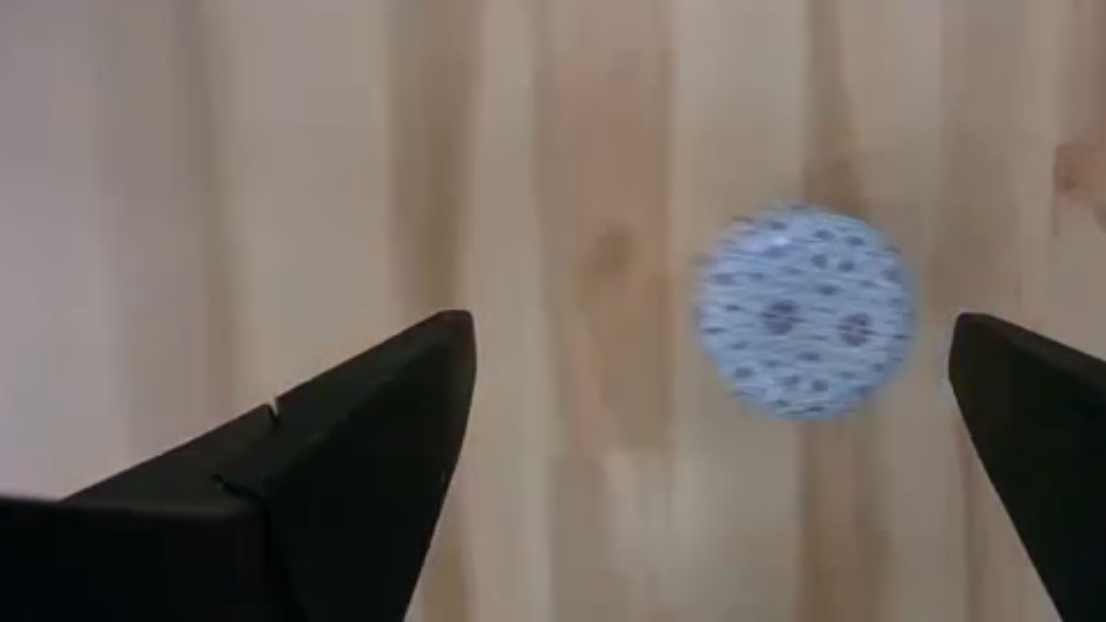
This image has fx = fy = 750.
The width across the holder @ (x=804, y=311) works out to 6.5 centimetres.
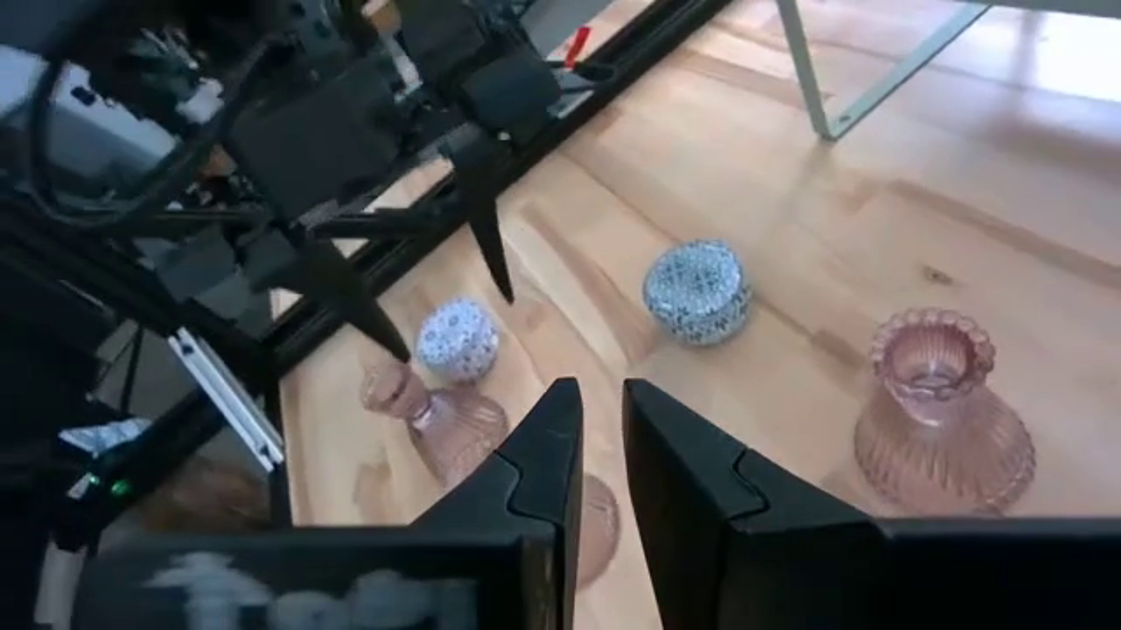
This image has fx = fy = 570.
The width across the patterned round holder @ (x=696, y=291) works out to 5.7 centimetres.
